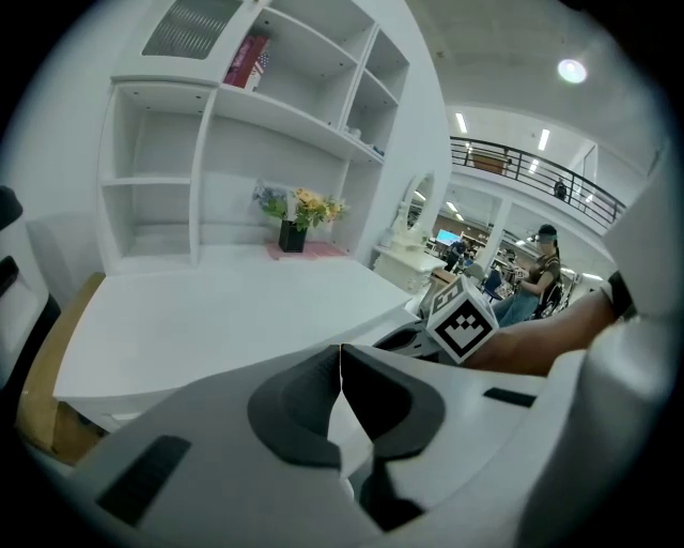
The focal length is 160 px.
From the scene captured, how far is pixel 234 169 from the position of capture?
1.706 ft

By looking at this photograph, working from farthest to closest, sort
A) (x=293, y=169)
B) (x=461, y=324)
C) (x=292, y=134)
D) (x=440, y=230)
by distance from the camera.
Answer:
(x=440, y=230)
(x=293, y=169)
(x=292, y=134)
(x=461, y=324)

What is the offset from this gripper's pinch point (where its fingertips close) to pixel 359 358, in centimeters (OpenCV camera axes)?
(0.4, -0.2, -2.2)

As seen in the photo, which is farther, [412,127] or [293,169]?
[412,127]

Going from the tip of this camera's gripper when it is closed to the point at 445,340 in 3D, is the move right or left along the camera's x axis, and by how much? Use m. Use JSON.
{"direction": "right", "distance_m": 0.114}

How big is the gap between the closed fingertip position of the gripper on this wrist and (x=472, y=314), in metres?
0.14

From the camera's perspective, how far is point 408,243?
1.53 m

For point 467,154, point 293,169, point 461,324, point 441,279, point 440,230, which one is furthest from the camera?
point 440,230

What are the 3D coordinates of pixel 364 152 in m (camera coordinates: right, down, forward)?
(0.109, -0.504, 0.599)

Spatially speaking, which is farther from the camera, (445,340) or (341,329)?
(341,329)

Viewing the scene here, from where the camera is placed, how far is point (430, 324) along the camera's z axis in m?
0.17

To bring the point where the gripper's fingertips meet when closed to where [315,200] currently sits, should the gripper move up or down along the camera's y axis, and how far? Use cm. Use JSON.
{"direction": "up", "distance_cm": 29.6}

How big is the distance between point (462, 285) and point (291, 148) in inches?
31.92

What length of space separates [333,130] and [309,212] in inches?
12.31

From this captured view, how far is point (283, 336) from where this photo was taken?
0.995ft

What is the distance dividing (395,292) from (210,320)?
0.62 metres

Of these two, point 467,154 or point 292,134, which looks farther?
point 467,154

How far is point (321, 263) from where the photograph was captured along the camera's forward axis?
699 mm

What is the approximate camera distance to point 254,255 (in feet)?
1.96

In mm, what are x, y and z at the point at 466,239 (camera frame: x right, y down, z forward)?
(3550, -869, 3806)

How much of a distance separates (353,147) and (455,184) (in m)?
4.05

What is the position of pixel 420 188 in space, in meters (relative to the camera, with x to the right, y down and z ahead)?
(0.849, -0.854, 1.489)

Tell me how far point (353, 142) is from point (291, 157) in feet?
0.97

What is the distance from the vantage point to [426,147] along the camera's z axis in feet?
3.96

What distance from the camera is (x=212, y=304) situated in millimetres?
309

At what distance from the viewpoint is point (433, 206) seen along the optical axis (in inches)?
71.25

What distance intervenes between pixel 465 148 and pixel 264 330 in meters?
5.15
